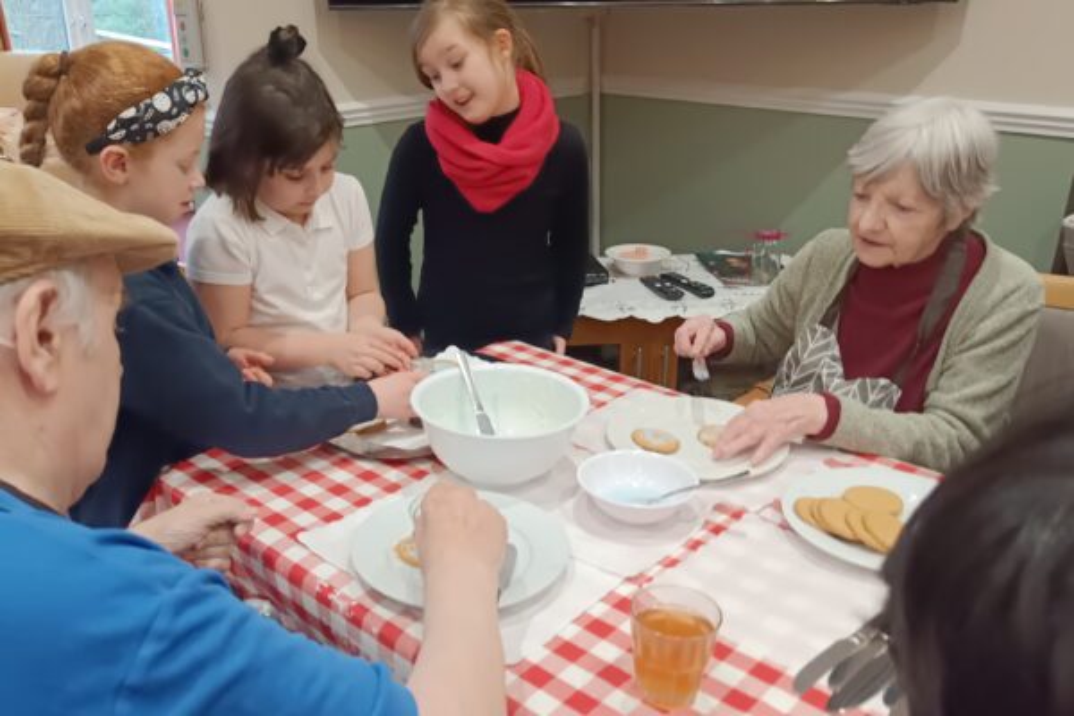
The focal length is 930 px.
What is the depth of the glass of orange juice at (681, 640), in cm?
88.2
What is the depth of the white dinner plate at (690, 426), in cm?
138.7
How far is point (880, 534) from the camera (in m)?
1.08
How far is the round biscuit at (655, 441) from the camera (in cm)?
133.1
